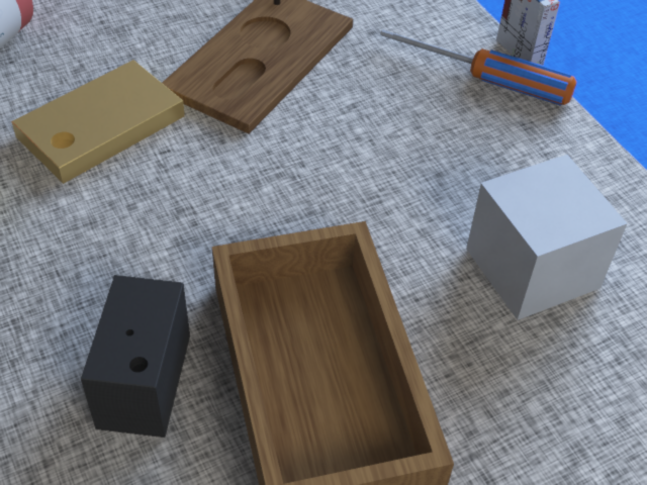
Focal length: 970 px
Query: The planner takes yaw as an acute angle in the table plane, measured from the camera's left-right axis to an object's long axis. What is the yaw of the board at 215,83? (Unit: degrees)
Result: 59°
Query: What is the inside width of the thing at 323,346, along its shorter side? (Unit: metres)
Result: 0.08 metres
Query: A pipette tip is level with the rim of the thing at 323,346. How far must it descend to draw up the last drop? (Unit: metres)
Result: 0.03 metres
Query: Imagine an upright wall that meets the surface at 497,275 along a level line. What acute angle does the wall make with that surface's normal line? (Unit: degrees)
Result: 90°
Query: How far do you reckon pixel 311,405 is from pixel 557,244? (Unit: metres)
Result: 0.17 metres
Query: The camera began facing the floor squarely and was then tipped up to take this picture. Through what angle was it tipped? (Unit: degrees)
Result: 40°
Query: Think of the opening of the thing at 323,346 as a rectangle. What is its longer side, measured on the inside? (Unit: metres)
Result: 0.15 metres
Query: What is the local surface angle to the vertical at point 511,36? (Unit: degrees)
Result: 0°
